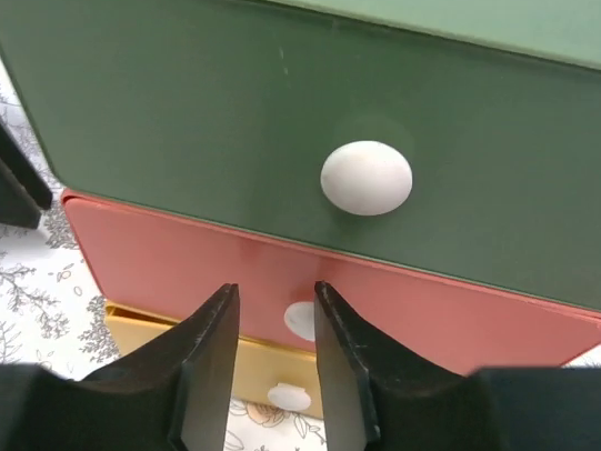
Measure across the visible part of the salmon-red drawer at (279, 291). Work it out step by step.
Actual span ~ 17.8 cm
Opposite edges: (81, 246), (570, 358)
Apparent span = sqrt((570 - 81)**2 + (358 - 246)**2) = 502 px
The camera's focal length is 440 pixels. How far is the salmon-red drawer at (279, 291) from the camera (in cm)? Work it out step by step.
Distance = focal length * actual span / apparent span = 440 * 17.8 / 502 = 15.6 cm
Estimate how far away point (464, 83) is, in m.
0.085
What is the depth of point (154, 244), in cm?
15.4
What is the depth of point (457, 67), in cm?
8.3
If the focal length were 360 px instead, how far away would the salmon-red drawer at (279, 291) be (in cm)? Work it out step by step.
Distance = focal length * actual span / apparent span = 360 * 17.8 / 502 = 12.8 cm
